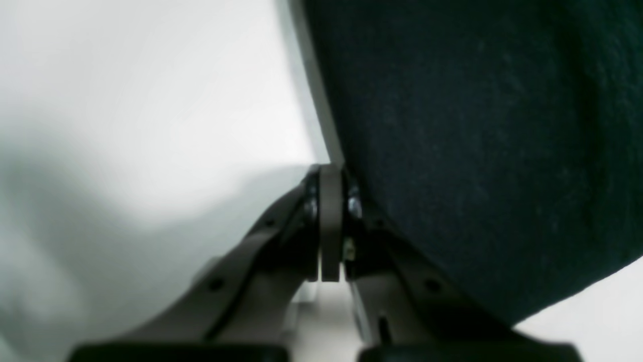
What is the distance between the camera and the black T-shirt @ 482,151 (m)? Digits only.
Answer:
0.134
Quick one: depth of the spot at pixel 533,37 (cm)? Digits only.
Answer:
13.2
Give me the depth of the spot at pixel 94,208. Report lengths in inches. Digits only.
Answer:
4.8
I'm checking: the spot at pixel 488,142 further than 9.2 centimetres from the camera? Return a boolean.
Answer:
True
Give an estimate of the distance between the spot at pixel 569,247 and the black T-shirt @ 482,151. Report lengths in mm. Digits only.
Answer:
67
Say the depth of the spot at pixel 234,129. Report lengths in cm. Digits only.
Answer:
12.3
